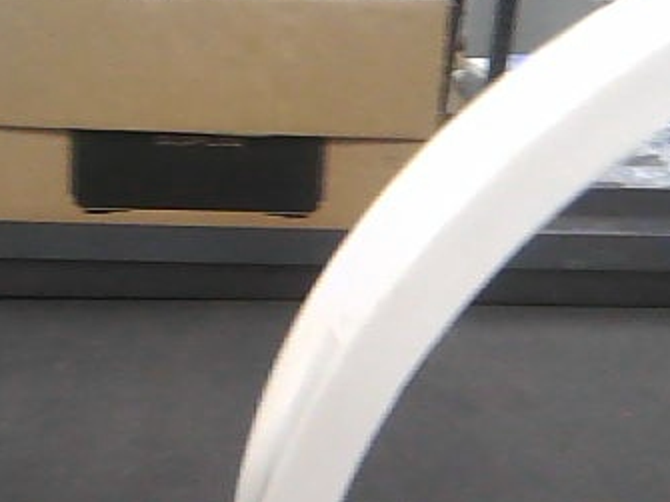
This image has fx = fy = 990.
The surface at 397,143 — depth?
96.2 centimeters, roughly.
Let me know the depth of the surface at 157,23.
Depth: 89.8 centimeters.
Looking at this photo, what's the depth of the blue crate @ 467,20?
I can't answer that: there isn't a blue crate in the photo.
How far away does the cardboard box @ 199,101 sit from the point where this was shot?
Estimated at 92.0 centimeters.
